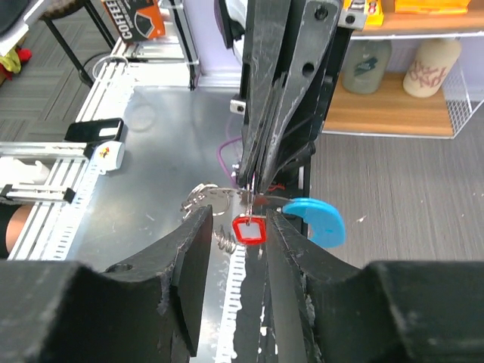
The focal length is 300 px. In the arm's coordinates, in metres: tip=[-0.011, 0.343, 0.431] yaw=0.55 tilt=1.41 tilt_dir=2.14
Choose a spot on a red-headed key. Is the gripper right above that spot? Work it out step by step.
Red-headed key: pixel (249, 229)
Going straight down, the gripper lands at: (266, 314)
Error right in the picture ≈ 0.002 m
Error up in the picture ≈ 0.013 m
Picture right, in the arm's axes = (cos(yaw), sin(yaw)) = (cos(0.55), sin(0.55)) = (0.853, 0.523)
Picture up, in the arm's axes = (-sin(yaw), cos(yaw)) = (-0.523, 0.853)
Move = error right * picture right + error up * picture up = 0.002 * (0.853, 0.523) + 0.013 * (-0.523, 0.853) = (-0.005, 0.012) m
Target = tip + move = (-0.011, 0.343) + (-0.005, 0.012) = (-0.016, 0.355) m
Distance to move = sqrt((-0.005)^2 + 0.012^2) = 0.013 m
Lined up (within 0.02 m)? 0.013 < 0.02, so yes
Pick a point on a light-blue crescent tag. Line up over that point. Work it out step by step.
Light-blue crescent tag: pixel (316, 221)
Going straight down, the gripper lands at: (266, 314)
Error right in the picture ≈ 0.050 m
Error up in the picture ≈ 0.024 m
Picture right, in the arm's axes = (cos(yaw), sin(yaw)) = (cos(0.55), sin(0.55)) = (0.853, 0.523)
Picture up, in the arm's axes = (-sin(yaw), cos(yaw)) = (-0.523, 0.853)
Move = error right * picture right + error up * picture up = 0.050 * (0.853, 0.523) + 0.024 * (-0.523, 0.853) = (0.030, 0.047) m
Target = tip + move = (-0.011, 0.343) + (0.030, 0.047) = (0.019, 0.390) m
Distance to move = sqrt(0.030^2 + 0.047^2) = 0.056 m
Lined up before the move (within 0.02 m)? 0.056 >= 0.02, so no
